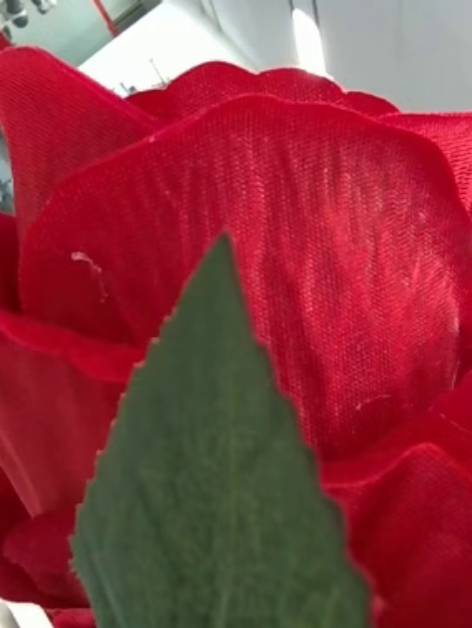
The z-distance from the camera to the surface at (396, 62) is 409cm.
The depth at the surface at (334, 42) is 461cm.
Looking at the surface at (181, 39) and the surface at (251, 12), the camera sits closer to the surface at (251, 12).
The photo places the surface at (364, 72) at a depth of 451cm.
